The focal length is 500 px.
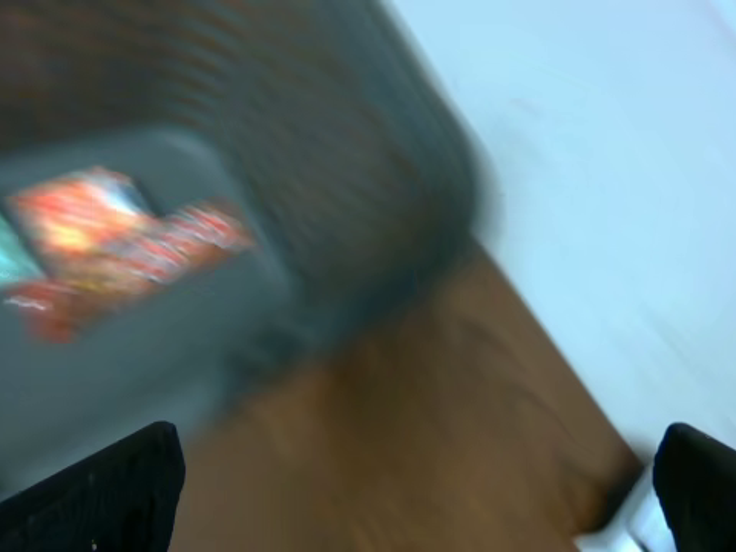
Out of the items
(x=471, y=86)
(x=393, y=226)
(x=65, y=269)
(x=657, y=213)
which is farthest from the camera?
(x=471, y=86)

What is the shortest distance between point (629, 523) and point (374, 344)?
32.9 centimetres

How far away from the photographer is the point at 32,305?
39.4 centimetres

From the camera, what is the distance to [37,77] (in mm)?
370

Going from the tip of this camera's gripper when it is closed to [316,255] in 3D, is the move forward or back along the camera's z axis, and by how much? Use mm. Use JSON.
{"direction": "forward", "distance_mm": 330}

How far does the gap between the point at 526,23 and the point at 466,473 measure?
45.9cm

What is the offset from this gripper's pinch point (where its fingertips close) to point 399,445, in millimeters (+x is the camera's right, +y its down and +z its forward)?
(25, 137, 407)

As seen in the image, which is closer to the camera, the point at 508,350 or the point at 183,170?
the point at 183,170

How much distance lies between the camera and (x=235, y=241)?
1.532 feet

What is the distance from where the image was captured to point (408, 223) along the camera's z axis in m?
0.29

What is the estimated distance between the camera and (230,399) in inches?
18.02

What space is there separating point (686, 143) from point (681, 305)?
6.52 inches

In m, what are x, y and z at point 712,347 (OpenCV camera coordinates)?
(0.347, 0.072, 0.469)

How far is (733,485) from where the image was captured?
6.9 cm

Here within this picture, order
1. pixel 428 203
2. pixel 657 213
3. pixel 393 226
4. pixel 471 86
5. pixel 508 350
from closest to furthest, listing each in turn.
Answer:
pixel 428 203 < pixel 393 226 < pixel 657 213 < pixel 471 86 < pixel 508 350

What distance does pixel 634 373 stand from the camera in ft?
1.82

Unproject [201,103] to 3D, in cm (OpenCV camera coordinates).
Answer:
(-14.6, -15.3, 45.5)

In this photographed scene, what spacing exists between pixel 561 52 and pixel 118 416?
19.32 inches

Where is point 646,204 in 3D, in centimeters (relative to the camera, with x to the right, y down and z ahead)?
(26.9, -6.9, 45.7)

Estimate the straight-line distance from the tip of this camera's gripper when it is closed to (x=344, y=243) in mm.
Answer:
290

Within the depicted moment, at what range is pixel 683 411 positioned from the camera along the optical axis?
20.76 inches

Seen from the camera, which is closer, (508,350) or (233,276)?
(233,276)

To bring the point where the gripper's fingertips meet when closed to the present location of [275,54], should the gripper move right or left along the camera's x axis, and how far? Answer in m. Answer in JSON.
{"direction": "left", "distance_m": 0.071}

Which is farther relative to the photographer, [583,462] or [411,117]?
[583,462]

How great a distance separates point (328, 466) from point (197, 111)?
13.70 inches

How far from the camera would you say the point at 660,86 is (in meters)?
0.41

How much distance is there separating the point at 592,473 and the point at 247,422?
1.350 ft
